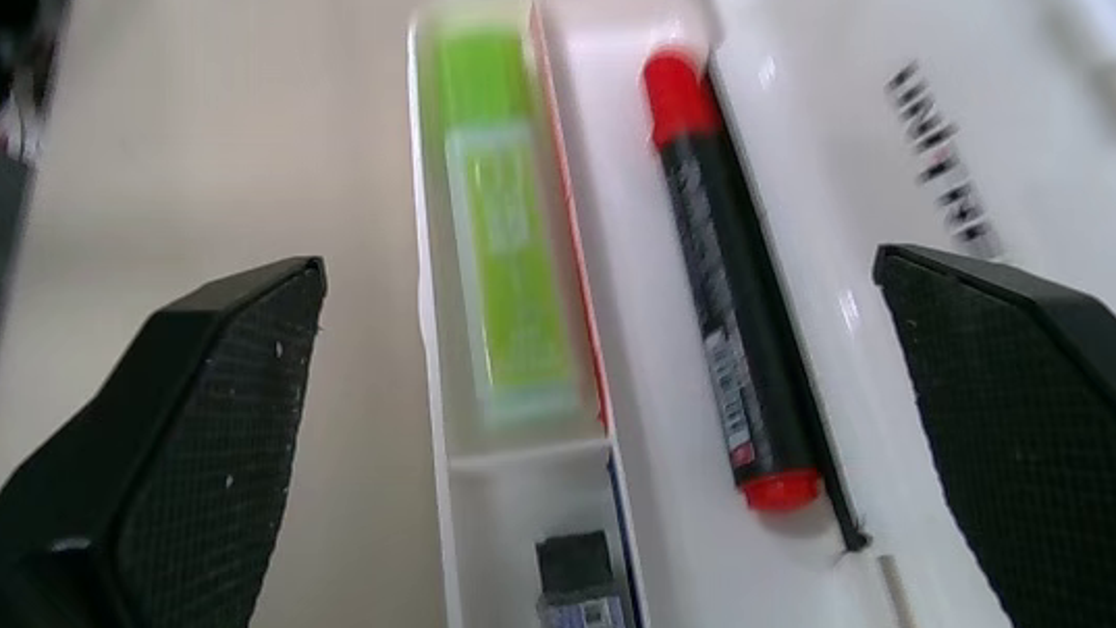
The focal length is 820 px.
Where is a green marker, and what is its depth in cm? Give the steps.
Position in the image: (506, 263)
Edges: (456, 230), (540, 217)
Span in the image = √((540 - 456)² + (230 - 217)²) = 85 px
Real span ≈ 2.1 cm
Depth = focal length × real span / span in the image = 820 × 2.1 / 85 = 20.3 cm
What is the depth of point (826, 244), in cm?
19.3
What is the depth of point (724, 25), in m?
0.230
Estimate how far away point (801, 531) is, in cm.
17.1
